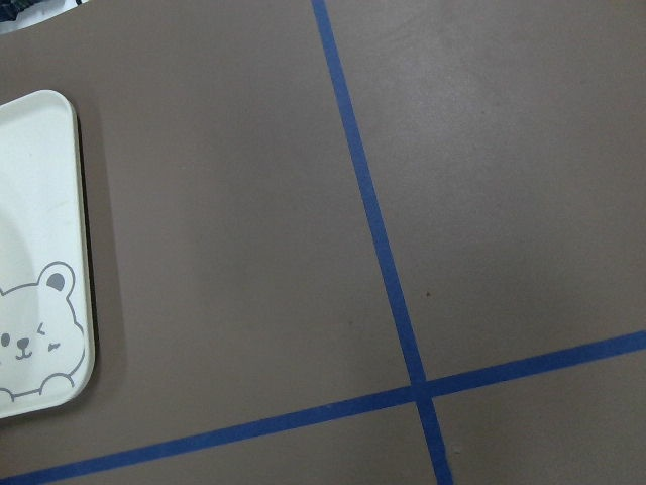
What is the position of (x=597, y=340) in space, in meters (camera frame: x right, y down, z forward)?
(0.161, 0.059, 0.276)

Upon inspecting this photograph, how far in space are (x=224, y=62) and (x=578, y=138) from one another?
27.3cm

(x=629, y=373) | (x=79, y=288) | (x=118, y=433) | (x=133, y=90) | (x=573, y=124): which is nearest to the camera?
(x=629, y=373)

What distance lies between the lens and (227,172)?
0.36 m

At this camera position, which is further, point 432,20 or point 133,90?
point 133,90

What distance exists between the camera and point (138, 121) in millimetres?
393

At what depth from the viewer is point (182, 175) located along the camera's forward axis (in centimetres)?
37.1

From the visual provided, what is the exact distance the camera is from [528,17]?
32.9 centimetres

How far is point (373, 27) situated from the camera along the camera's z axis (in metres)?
0.36

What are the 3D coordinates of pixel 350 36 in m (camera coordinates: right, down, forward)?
(0.020, -0.158, 0.361)

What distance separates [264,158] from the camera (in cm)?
35.7

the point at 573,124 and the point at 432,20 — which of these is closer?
the point at 573,124

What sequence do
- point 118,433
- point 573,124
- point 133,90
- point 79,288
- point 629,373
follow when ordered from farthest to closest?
1. point 133,90
2. point 79,288
3. point 118,433
4. point 573,124
5. point 629,373

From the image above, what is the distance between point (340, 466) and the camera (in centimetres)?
29.5

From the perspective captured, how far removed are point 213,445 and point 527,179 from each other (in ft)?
0.90

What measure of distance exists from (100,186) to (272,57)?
0.582ft

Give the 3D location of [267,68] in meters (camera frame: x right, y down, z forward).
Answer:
(-0.045, -0.138, 0.373)

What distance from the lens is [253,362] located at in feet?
1.06

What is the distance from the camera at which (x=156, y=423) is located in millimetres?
332

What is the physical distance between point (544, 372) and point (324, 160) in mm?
202

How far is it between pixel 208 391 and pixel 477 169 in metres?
0.24

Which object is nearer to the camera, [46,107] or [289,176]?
[289,176]

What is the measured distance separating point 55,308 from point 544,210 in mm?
370
